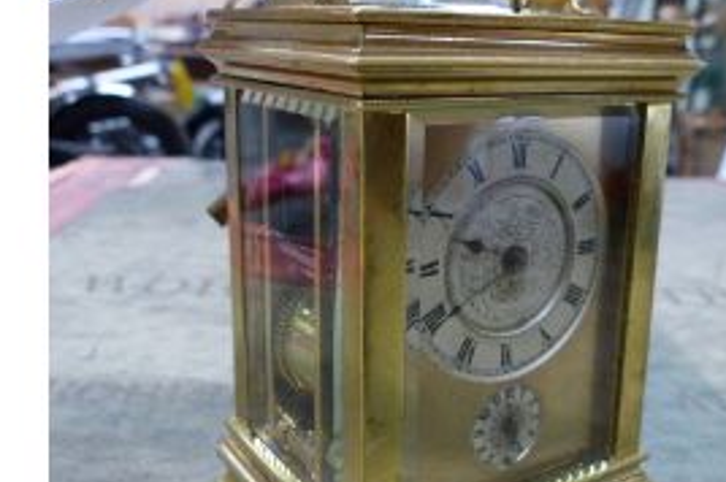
**how far away is the carriage clock case located at column 437, row 282 from the subsidiary alarm dial located at column 507, row 426
Measure in mm. Leave out the unit.**
40

**What's the camera depth reading for the carriage clock case located at column 437, row 282 (mm)? Leave out the unit.**
187

**How far off is the side glass panel located at column 293, row 285 from the silvered clock dial located at column 505, row 255 (mm)? Leave out the unit.**
44

**At what distance from the camera does the silvered clock dial located at column 505, row 255 appear (mm)? Leave out the unit.**
195

**Camera-to-side glass panel located at column 293, row 285 range (mm)? Leave out the unit.**
204

**i need the depth for the subsidiary alarm dial located at column 507, row 426
Measure in mm. Leave out the unit.**
207

**how far away is point column 572, row 366 from point column 575, row 347
Measure in mm. Leave out the unit.**
4

**Roughly how far is point column 627, row 410 from point column 526, row 350 in the actual scene (mm)? Leave out the unit.**
32

